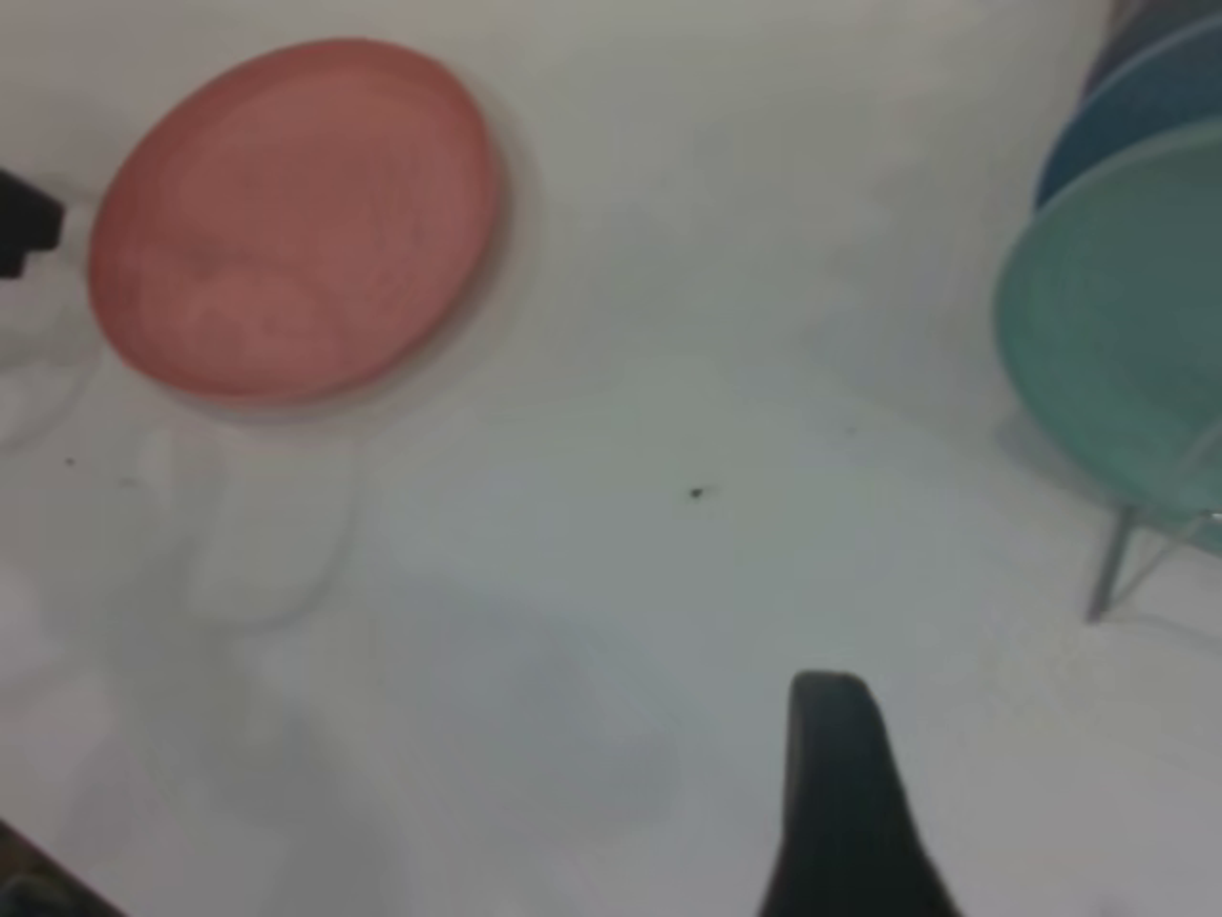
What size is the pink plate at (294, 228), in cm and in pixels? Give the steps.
Physical size ≈ 20.5 cm
Edge pixels: (114, 348), (477, 107)
Size in pixels = √((477 − 114)² + (348 − 107)²) = 436 px
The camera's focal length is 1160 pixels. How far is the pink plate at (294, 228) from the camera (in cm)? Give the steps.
Depth = focal length × physical size / size in pixels = 1160 × 20.5 / 436 = 54.5 cm
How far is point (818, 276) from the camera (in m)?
0.494
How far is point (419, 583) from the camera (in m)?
0.472
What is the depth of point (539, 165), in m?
0.557
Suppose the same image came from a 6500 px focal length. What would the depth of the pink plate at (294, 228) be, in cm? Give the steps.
Depth = focal length × physical size / size in pixels = 6500 × 20.5 / 436 = 305.6 cm
